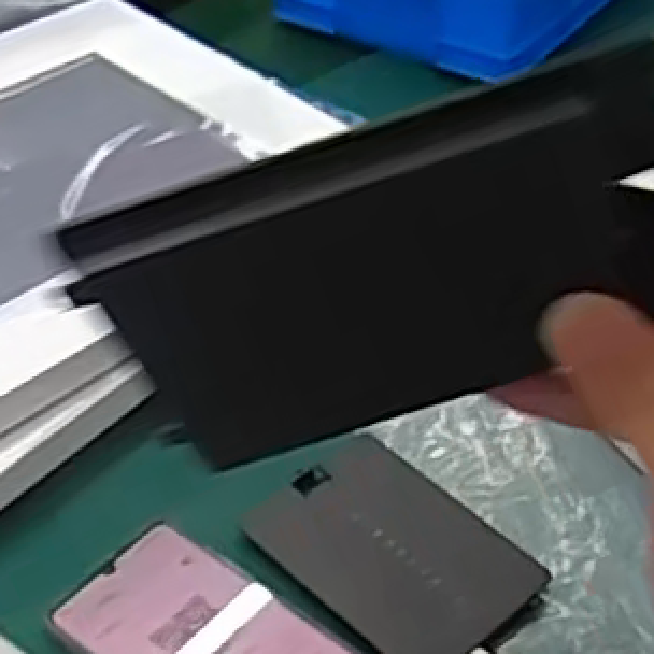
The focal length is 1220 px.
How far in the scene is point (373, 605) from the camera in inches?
19.83

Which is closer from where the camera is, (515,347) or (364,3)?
(515,347)

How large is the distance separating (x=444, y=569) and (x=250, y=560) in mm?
84

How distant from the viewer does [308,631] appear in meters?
0.50

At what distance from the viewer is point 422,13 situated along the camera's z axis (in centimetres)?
80.4

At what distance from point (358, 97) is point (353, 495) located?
1.271ft

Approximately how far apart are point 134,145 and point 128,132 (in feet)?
0.04

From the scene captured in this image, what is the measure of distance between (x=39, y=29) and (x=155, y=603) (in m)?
0.40

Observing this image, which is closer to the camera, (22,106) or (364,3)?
(22,106)

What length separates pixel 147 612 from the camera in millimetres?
498

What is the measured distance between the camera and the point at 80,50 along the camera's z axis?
73.2 centimetres

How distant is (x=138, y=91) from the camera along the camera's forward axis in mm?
704

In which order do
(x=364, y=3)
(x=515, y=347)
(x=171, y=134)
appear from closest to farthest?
(x=515, y=347) < (x=171, y=134) < (x=364, y=3)

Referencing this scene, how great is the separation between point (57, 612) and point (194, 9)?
569mm

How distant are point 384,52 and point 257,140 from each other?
0.20 metres

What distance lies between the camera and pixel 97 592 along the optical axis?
0.51 m

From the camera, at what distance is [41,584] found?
0.51m

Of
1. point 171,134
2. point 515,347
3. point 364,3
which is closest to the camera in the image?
point 515,347

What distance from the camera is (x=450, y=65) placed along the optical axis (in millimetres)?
828

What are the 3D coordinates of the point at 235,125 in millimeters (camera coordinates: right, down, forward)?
(-48, -107, 682)

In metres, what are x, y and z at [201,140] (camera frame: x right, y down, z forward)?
(-0.065, -0.097, 0.666)

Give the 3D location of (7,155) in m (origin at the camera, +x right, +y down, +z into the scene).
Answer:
(-0.167, -0.088, 0.671)
